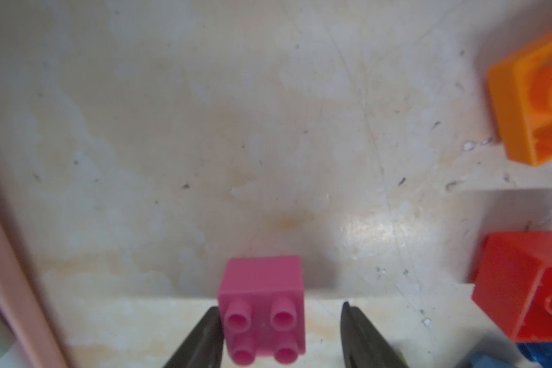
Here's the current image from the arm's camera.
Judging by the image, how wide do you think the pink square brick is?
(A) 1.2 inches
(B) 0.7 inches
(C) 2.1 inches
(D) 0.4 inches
A
